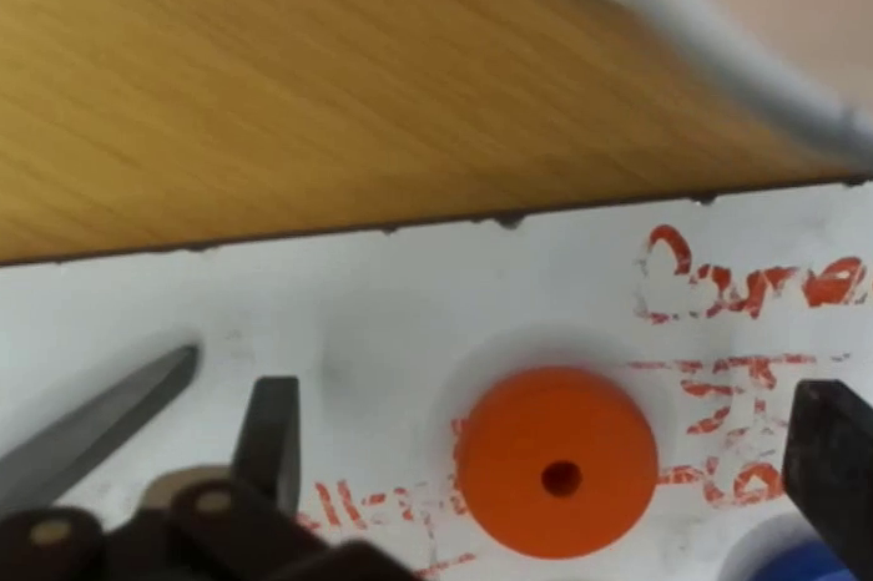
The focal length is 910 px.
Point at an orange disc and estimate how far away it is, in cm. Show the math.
Location: (555, 455)
Endpoints: (457, 462), (656, 462)
Apparent span = 656 - 457 = 199 px
True span ≈ 3.7 cm
Depth = focal length × true span / apparent span = 910 × 3.7 / 199 = 16.9 cm
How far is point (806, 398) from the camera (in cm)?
15.2
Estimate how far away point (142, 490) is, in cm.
17.9
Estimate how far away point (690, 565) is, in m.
0.186
